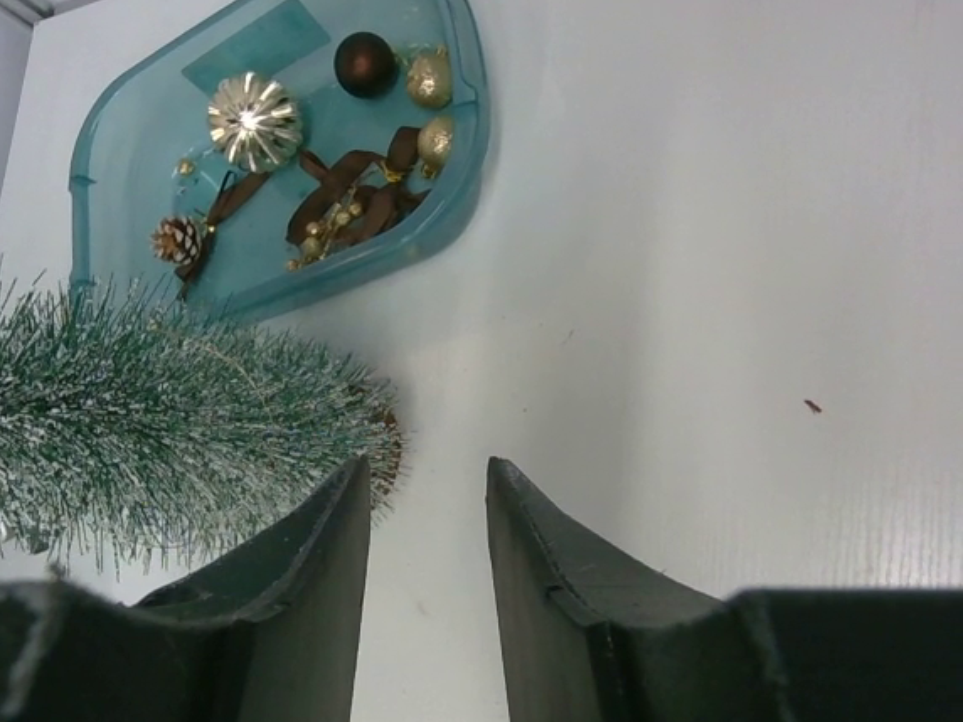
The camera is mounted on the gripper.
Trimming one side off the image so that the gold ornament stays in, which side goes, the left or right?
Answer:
right
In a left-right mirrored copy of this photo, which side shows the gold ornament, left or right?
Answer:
right
